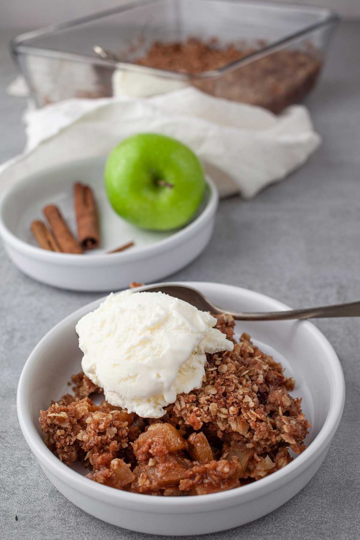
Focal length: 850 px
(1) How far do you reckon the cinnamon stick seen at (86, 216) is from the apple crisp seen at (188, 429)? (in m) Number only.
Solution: 0.25
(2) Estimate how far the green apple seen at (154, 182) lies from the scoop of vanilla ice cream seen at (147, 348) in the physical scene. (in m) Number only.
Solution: 0.21
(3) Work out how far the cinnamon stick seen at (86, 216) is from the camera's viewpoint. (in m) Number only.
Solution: 0.63
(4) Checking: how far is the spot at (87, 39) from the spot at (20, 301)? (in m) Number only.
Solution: 0.34
